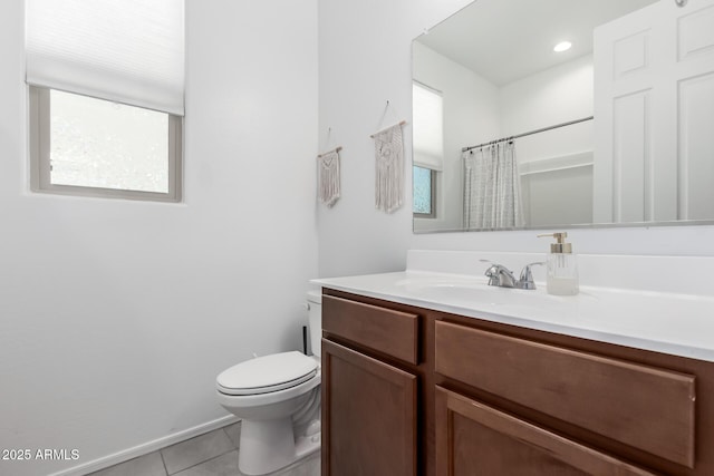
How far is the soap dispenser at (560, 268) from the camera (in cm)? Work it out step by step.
Endpoints: (554, 232), (564, 295)
Actual size ≈ 17.9 cm
Apparent size = √((564 - 554)² + (295 - 232)²) = 64 px
Focal length ≈ 320 px
Depth = focal length · actual size / apparent size = 320 · 17.9 / 64 = 89.5 cm
